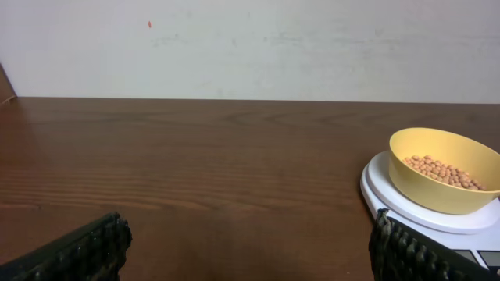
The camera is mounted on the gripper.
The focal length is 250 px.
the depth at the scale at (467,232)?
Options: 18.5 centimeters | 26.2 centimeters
26.2 centimeters

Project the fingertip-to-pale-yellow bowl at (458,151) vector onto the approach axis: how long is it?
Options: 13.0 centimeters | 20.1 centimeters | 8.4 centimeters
20.1 centimeters

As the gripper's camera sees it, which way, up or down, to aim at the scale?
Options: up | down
down

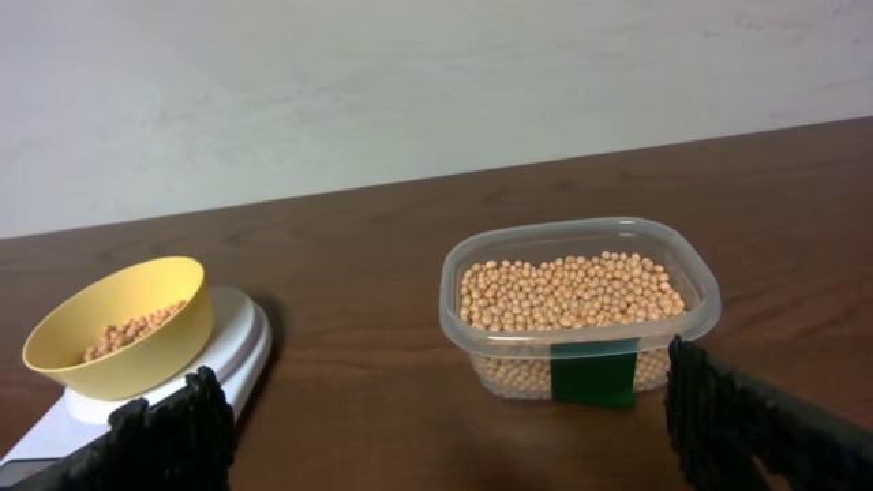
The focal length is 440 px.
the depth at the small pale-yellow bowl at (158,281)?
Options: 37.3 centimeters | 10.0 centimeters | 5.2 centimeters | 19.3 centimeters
37.3 centimeters

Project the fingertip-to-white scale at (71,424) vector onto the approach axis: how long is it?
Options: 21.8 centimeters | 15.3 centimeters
15.3 centimeters

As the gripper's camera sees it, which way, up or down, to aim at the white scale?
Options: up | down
down

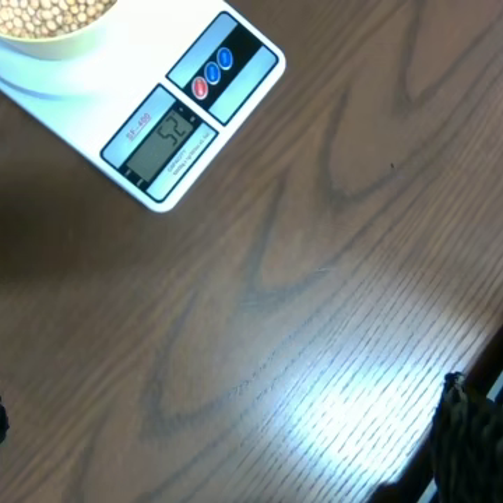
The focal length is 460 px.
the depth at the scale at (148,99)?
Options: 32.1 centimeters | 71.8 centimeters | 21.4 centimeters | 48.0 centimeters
32.1 centimeters

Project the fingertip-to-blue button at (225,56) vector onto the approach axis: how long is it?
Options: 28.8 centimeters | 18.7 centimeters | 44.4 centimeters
28.8 centimeters

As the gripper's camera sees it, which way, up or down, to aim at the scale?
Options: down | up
up

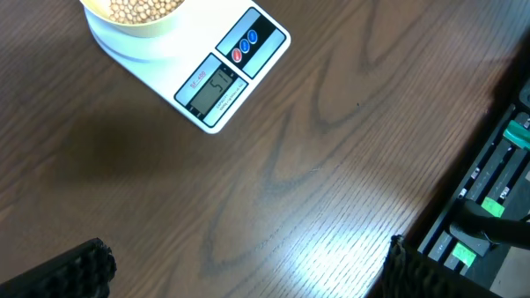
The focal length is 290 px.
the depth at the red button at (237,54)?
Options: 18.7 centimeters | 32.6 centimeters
32.6 centimeters

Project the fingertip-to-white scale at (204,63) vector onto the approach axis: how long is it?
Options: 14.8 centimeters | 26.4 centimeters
26.4 centimeters

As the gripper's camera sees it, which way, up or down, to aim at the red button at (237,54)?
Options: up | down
up

